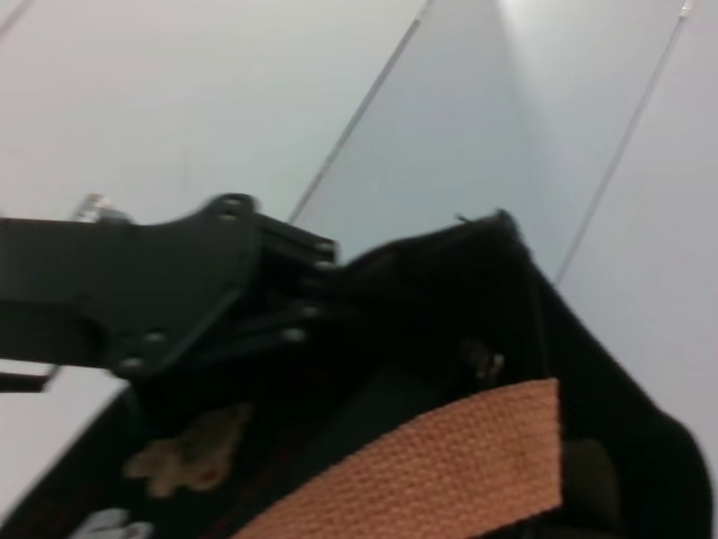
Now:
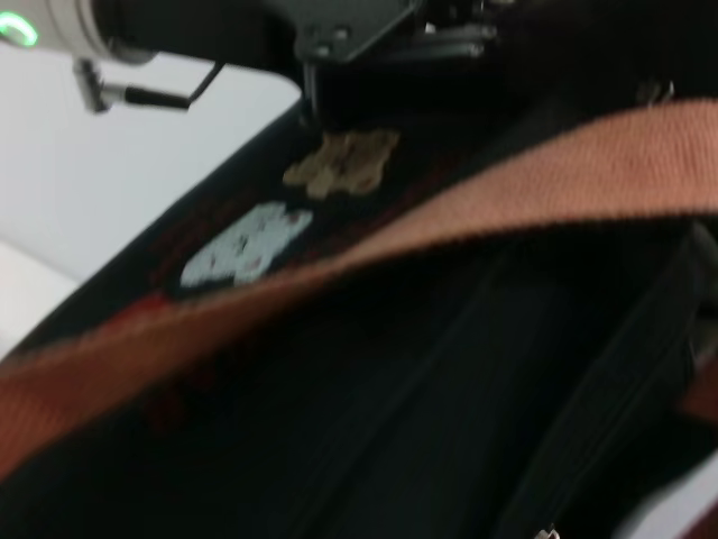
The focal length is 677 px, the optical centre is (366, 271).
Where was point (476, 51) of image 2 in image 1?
[298, 335]
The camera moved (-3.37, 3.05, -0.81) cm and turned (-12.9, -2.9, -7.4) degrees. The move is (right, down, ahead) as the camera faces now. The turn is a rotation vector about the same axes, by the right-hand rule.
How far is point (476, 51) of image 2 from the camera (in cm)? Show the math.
Same point in image 1: (298, 335)
Lens distortion: small
Corrected for the turn = (298, 335) rotated by (12.9, 2.9, 7.4) degrees = (334, 175)
Disparity in x = 334 − 476 = -142 px
Pixels from centre = 334 − 366 = -32 px
Depth = (focal length × move right − pixels from centre × move ahead) / disparity = (677 × (-3.37) − (-32) × (-0.81)) / (-142) = (-2281.49 − 25.92) / (-142) = -2307.41 / (-142) = 16.2 cm
